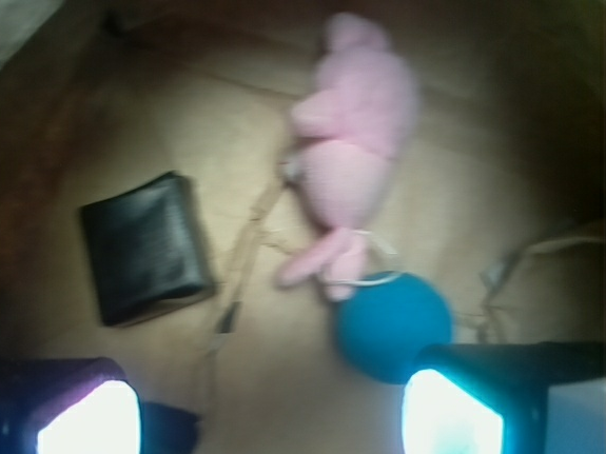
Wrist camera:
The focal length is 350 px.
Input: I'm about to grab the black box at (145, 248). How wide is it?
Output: 4.4 centimeters.
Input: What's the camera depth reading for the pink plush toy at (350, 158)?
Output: 11.6 centimeters.
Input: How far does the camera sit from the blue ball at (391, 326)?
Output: 11.7 centimeters.
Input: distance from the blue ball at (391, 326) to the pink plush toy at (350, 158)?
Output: 5.8 centimeters.
